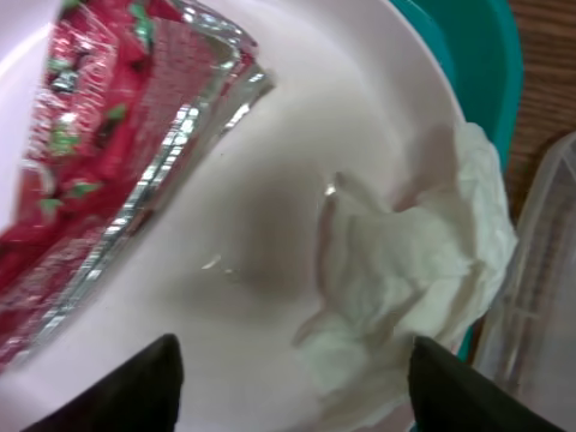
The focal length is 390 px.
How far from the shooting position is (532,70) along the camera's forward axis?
14.1 cm

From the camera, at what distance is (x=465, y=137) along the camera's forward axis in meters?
0.108

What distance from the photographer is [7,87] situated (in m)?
0.125

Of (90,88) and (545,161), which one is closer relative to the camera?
(90,88)

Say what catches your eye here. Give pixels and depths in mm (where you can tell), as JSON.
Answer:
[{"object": "wrapper", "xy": [70, 180], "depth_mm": 114}, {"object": "plate", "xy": [250, 228], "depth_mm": 132}, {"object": "napkin", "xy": [418, 276]}]

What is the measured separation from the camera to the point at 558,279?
134mm

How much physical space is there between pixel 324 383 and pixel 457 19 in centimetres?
12.9

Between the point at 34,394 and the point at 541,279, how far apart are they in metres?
0.176

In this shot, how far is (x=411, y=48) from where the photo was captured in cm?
11.4

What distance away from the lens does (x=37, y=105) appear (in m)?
0.117

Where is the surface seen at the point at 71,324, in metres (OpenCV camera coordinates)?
(-0.072, 0.036, 0.131)

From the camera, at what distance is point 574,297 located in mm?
133

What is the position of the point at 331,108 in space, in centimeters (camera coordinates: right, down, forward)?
(1.4, -3.4, 12.4)

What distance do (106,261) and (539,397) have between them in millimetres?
151

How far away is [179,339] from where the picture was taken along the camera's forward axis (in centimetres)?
13.1

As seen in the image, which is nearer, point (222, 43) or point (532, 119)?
point (222, 43)

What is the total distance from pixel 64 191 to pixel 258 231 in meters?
0.059
